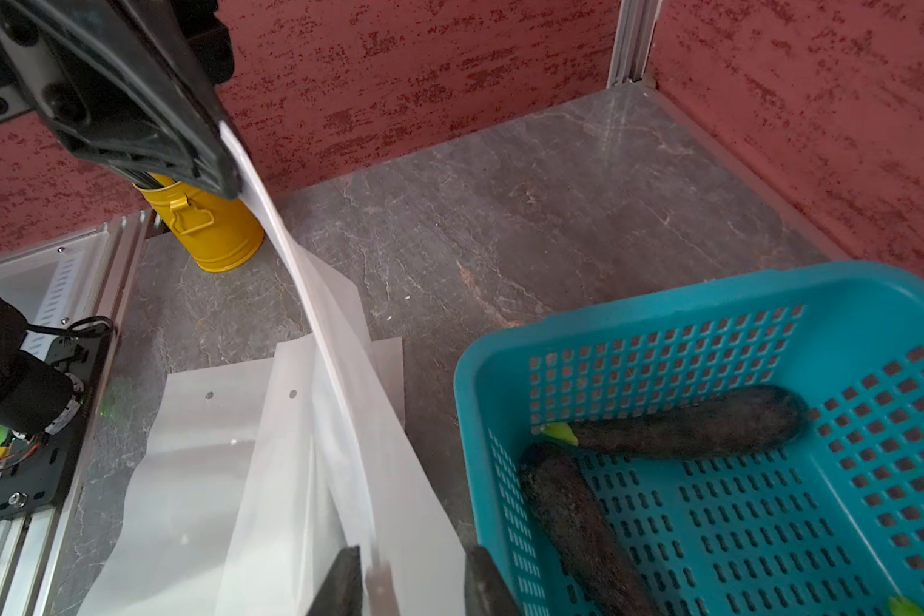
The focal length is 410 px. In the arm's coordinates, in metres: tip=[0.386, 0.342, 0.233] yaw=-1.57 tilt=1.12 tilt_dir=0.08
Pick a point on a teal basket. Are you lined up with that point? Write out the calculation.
Teal basket: pixel (773, 544)
Going straight down, the gripper lands at: (418, 578)
Error right in the picture ≈ 0.196 m
Error up in the picture ≈ 0.045 m
Picture right, in the arm's axes = (cos(yaw), sin(yaw)) = (cos(-1.57), sin(-1.57)) = (0.001, -1.000)
Picture up, in the arm's axes = (-sin(yaw), cos(yaw)) = (1.000, 0.001)
Move = error right * picture right + error up * picture up = 0.196 * (0.001, -1.000) + 0.045 * (1.000, 0.001) = (0.045, -0.196) m
New position = tip + move = (0.386, 0.342) + (0.045, -0.196) = (0.431, 0.146) m
Distance to move = sqrt(0.045^2 + (-0.196)^2) = 0.201 m
Lined up (within 0.02 m)? 0.201 >= 0.02, so no
